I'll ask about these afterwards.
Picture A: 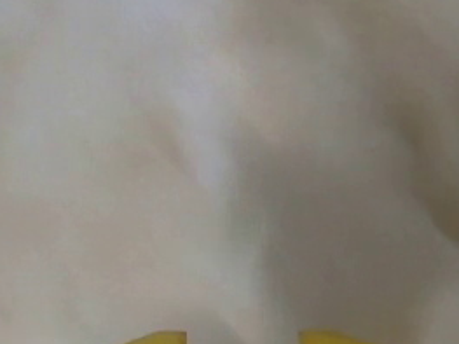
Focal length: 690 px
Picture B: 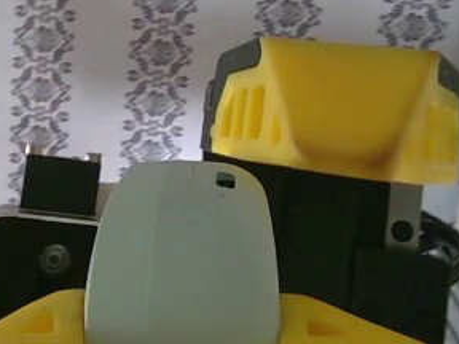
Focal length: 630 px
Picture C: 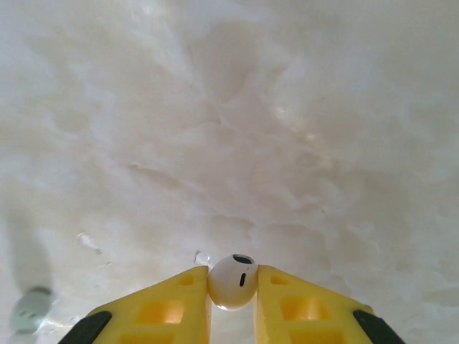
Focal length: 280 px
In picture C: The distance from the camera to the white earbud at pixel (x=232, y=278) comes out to 8 centimeters.
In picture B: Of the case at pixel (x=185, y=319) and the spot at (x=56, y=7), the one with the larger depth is the spot at (x=56, y=7).
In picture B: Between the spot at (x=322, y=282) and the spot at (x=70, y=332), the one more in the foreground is the spot at (x=70, y=332).
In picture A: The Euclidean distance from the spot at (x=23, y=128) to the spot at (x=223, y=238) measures 4 centimeters.
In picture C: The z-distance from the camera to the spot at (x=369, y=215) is 12 centimeters.
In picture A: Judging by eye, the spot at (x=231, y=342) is 10 centimeters from the camera.
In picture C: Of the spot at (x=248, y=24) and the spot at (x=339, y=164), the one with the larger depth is the spot at (x=339, y=164).
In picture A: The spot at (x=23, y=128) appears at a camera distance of 11 centimeters.
